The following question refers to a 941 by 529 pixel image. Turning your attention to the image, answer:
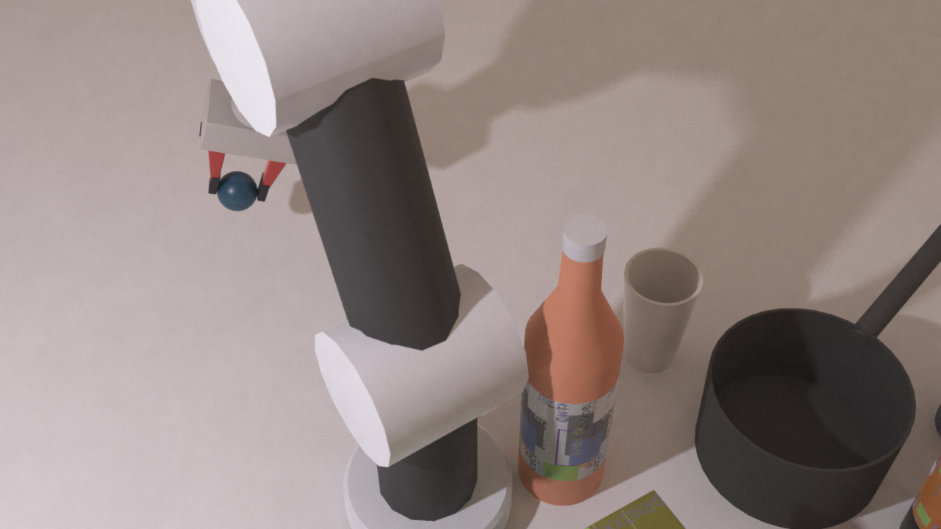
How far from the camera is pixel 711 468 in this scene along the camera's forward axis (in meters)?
0.942

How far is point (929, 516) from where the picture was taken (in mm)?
862

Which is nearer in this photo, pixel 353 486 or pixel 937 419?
pixel 353 486

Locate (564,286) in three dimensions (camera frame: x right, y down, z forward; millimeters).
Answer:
(67, 15, 774)

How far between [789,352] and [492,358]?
1.198ft

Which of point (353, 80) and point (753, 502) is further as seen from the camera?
point (753, 502)

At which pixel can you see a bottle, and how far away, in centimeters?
[570,375], 80.4 centimeters

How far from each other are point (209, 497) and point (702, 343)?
48.5cm

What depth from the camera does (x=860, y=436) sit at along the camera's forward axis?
983 millimetres

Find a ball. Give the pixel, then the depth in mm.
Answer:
[237, 191], 1053 mm

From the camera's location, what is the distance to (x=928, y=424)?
39.23 inches

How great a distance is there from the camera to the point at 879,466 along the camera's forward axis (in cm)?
86.7

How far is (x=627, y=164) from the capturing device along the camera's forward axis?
124.1cm

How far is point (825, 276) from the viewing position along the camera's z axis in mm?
1121

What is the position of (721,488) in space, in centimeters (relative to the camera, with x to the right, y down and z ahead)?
(21.7, 19.4, 94.1)

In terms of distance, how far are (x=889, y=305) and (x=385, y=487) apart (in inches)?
18.48

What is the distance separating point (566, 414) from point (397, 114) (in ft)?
0.934

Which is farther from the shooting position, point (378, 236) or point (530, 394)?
point (530, 394)

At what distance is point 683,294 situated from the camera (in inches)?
39.79
